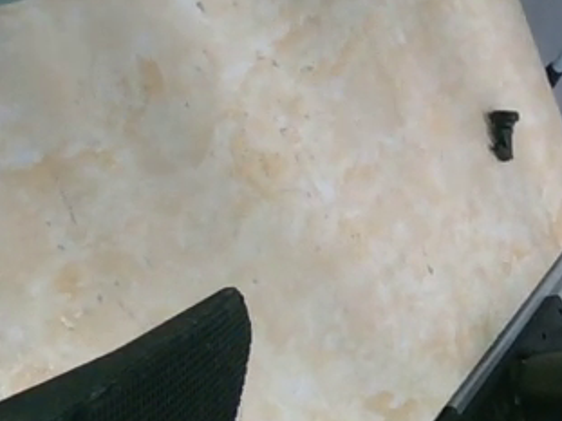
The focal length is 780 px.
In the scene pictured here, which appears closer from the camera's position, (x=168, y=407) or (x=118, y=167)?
(x=168, y=407)

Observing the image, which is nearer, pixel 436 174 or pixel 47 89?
pixel 47 89

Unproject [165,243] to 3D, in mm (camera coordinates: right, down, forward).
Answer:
(-55, 16, 412)

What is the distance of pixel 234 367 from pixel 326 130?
1.213ft

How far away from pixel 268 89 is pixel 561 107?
1.365ft

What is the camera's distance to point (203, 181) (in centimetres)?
43.5

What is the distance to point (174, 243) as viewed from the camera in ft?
1.36

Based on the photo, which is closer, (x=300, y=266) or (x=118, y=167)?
(x=118, y=167)

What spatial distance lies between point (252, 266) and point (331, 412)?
0.10m

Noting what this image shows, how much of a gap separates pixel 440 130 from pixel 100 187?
28.6cm

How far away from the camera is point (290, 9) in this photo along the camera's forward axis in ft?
1.65

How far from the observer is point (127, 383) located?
104 mm

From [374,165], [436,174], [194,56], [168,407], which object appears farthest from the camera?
[436,174]

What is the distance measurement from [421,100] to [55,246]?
30.5 centimetres

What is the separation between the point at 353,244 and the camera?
0.50 metres

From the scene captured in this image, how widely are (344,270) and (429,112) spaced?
16.0 cm

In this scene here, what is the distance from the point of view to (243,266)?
0.44 meters

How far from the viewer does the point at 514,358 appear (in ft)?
1.94

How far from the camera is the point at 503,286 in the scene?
0.62m

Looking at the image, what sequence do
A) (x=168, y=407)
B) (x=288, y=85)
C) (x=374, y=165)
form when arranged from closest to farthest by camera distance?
(x=168, y=407), (x=288, y=85), (x=374, y=165)

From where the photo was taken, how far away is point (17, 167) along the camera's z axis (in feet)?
1.21

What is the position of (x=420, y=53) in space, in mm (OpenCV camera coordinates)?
(106, -120, 590)

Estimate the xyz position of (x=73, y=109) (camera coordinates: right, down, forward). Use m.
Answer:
(-0.092, -0.047, 0.392)
